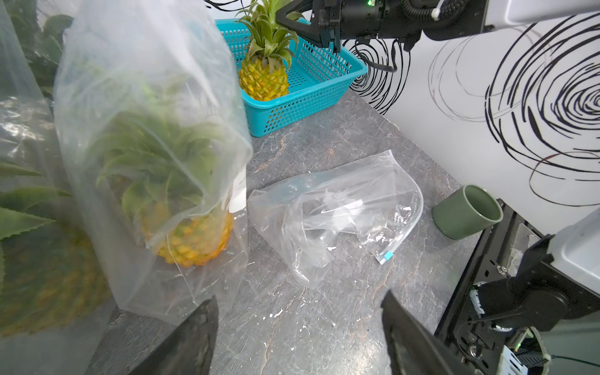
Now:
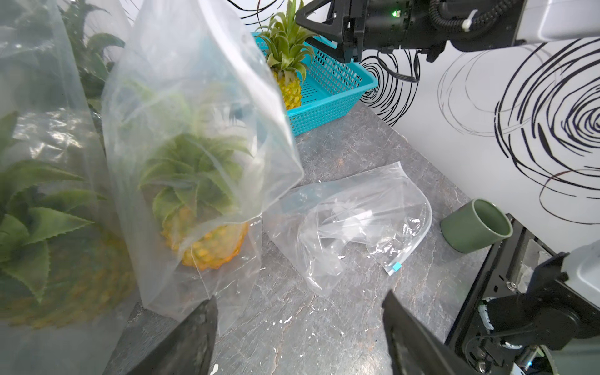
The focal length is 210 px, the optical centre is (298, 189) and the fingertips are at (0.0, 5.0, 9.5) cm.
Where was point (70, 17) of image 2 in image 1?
out of view
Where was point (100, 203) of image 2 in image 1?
[63, 200]
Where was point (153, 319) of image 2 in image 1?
[137, 319]
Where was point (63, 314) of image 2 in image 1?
[33, 320]
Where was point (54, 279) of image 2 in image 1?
[15, 283]
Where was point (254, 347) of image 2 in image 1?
[243, 343]
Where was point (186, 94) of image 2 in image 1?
[150, 80]
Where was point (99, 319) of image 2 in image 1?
[76, 322]
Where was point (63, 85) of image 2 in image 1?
[10, 70]
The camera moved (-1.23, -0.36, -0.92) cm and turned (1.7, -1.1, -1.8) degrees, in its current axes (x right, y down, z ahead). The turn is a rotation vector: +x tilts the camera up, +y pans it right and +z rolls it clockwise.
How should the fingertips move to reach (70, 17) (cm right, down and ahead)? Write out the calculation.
Same point in image 1: out of view, so can't triangulate
Depth ≈ 14.7 cm
Right of the camera ≈ -16.0 cm
Down from the camera ≈ -11.3 cm
Offset = (right, down, depth) − fingertips = (-16.0, -11.3, 14.7) − (0.0, 5.0, 9.5) = (-16.0, -16.3, 5.2) cm
Between the fingers? no
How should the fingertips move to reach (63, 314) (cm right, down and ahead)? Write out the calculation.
Same point in image 1: (33, 320)
Lens distortion: small
Corrected for the turn = (33, 320) rotated by (-1.7, 1.1, 1.8) degrees = (35, 317)
Parallax in x = 35 − 63 = -28 px
Pixels from centre = 35 − 298 = -263 px
Depth = (focal length × move right − pixels from centre × move ahead) / parallax = (210 × (-1.23) − (-263) × (-0.92)) / (-28) = (-258.3 − 241.96) / (-28) = -500.26 / (-28) = 17.9 cm
Right of the camera ≈ -20.1 cm
Down from the camera ≈ 10.1 cm
Offset = (right, down, depth) − fingertips = (-20.1, 10.1, 17.9) − (0.0, 5.0, 9.5) = (-20.1, 5.1, 8.4) cm
Between the fingers? no
